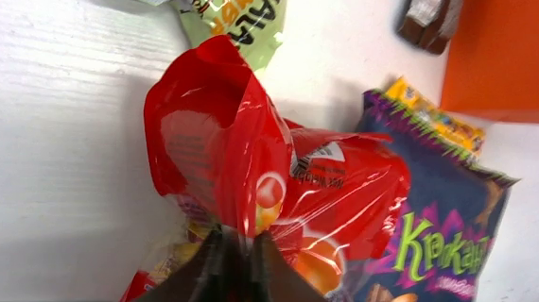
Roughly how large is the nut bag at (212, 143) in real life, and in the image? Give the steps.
Physical size ≈ 7.1 cm
Edge pixels: (166, 71), (266, 227)
Size in the image = √((266 − 166)² + (227 − 71)²) = 185 px
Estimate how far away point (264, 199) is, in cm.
12.7
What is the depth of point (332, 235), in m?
0.158
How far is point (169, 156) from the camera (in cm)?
14.3
